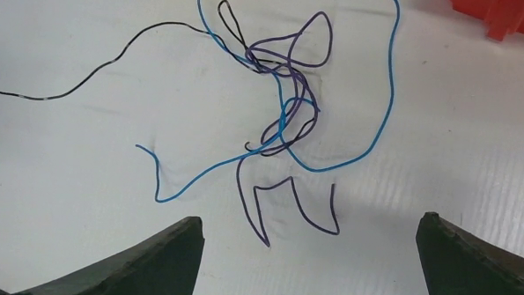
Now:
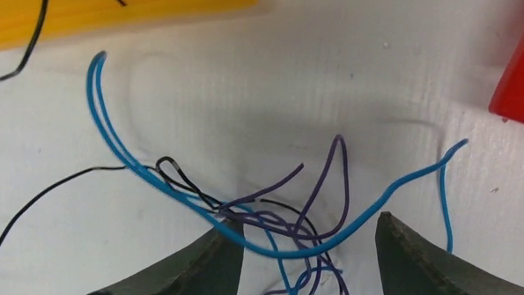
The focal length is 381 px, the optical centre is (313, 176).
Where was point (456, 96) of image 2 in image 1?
[402, 2]
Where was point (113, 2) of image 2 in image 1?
out of view
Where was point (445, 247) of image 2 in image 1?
[388, 100]
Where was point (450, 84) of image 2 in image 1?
out of view
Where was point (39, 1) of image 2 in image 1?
out of view
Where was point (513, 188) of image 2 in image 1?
[436, 61]
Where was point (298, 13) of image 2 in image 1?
out of view
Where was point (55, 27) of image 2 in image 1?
out of view
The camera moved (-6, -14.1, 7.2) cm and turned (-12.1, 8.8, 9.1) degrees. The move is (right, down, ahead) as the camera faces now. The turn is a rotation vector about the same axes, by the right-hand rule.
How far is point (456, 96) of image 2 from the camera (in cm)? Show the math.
Same point in image 1: (402, 2)
Lens distortion: small
Corrected for the turn = (402, 2) rotated by (12.1, -8.8, -9.1) degrees = (311, -112)
Parallax in y = -112 − 96 = -208 px
Pixels from centre = -112 − 176 = -288 px
Depth = (focal length × move down − pixels from centre × move ahead) / parallax = (381 × (-14.1) − (-288) × 7.2) / (-208) = (-5372.1 − (-2073.6)) / (-208) = -3298.5 / (-208) = 15.9 cm
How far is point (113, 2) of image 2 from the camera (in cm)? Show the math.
Same point in image 1: out of view, so can't triangulate
Depth by eye ≈ 13.3 cm
